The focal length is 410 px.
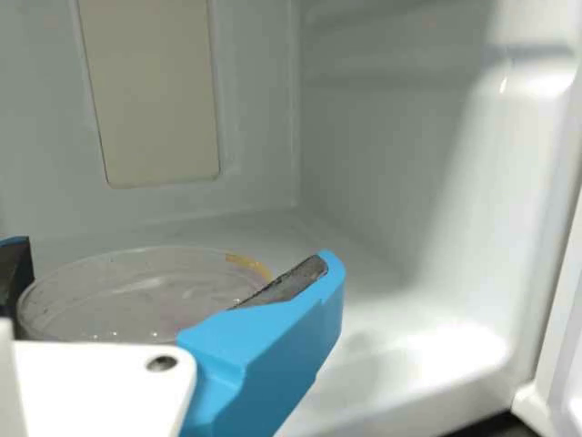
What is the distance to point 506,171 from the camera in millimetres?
193

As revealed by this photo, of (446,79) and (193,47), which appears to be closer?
(446,79)

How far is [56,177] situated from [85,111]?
0.062m

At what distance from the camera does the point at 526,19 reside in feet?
0.570

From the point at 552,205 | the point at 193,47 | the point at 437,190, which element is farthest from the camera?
the point at 193,47

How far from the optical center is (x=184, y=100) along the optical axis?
1.161ft

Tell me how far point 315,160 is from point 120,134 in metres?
0.171

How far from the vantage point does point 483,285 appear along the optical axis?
21.5 centimetres

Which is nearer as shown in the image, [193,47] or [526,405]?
[526,405]

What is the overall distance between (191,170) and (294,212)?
0.110 m

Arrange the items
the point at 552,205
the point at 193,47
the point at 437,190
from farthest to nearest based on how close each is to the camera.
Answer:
the point at 193,47
the point at 437,190
the point at 552,205

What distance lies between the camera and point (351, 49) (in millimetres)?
305

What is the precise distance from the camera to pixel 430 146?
0.788 ft

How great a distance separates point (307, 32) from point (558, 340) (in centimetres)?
29.4

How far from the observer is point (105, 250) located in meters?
0.345

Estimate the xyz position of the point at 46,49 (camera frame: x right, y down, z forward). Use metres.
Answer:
(-0.187, -0.129, 0.315)

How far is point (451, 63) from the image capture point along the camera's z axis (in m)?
0.217

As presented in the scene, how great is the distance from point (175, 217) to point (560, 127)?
12.33 inches

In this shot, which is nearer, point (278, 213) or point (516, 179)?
point (516, 179)

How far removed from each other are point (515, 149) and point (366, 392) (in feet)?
0.424

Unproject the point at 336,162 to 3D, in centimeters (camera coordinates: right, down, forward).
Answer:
(3.9, -4.7, 35.0)

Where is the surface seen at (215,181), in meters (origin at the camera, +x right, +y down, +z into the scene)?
(-0.071, -0.034, 0.386)

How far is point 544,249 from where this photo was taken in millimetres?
186
